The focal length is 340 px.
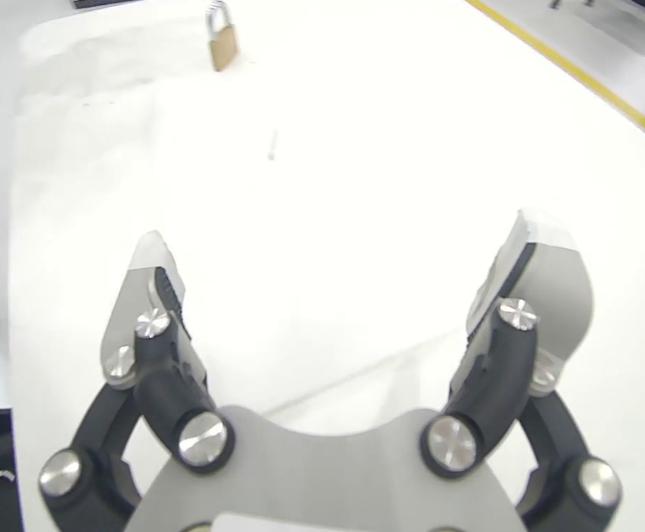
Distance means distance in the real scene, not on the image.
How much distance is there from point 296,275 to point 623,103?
6.744 feet

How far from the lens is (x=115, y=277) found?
233mm

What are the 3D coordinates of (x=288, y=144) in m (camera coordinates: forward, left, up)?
(0.291, 0.028, 0.111)

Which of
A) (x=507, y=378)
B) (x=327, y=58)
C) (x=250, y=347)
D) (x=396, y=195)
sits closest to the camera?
(x=507, y=378)

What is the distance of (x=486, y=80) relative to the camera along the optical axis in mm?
352

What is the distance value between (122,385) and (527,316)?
0.099 meters

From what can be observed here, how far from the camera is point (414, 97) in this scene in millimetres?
330

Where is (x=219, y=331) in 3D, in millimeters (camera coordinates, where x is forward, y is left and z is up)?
(221, 64, -41)

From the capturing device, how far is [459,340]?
22.7cm

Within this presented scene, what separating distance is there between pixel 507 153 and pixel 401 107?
0.111 metres

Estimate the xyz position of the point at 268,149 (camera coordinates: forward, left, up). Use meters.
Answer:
(0.286, 0.046, 0.104)

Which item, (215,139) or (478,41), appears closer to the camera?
(215,139)

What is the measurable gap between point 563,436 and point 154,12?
0.554m

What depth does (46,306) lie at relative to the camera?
0.225 meters

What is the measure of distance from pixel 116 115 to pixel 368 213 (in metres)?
0.263

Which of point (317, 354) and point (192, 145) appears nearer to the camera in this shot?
point (317, 354)

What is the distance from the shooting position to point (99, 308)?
224 mm

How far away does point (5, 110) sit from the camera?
4.290ft

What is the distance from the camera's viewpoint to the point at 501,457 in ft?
0.661

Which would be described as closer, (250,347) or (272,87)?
(250,347)

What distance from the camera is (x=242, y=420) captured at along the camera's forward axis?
6.8cm

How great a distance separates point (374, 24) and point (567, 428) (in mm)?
467

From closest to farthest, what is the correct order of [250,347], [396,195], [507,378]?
[507,378] → [250,347] → [396,195]
